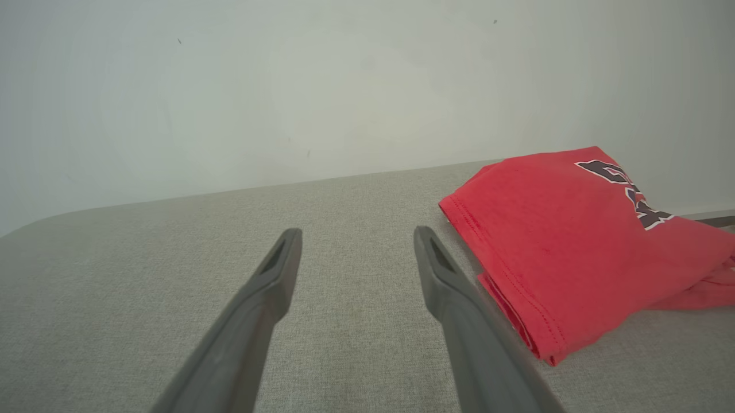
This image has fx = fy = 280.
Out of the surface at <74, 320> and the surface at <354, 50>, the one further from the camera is the surface at <354, 50>.
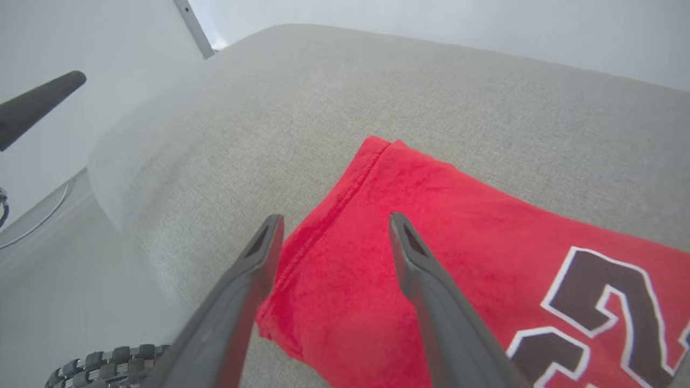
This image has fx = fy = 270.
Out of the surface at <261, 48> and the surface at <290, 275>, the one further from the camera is the surface at <261, 48>.
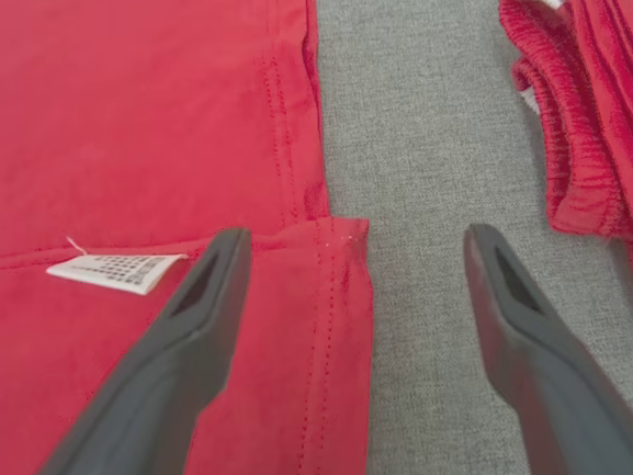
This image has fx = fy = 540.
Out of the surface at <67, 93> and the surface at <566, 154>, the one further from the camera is the surface at <67, 93>.
